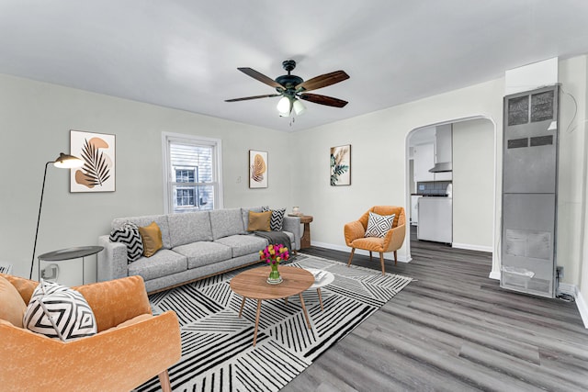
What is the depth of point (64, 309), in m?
1.156
